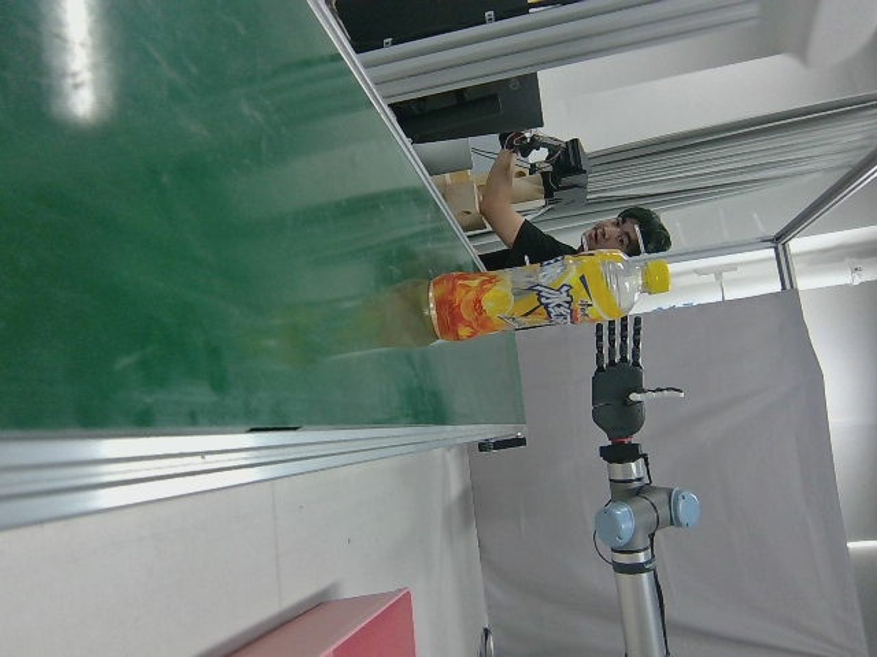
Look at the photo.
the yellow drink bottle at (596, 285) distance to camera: 58.0 cm
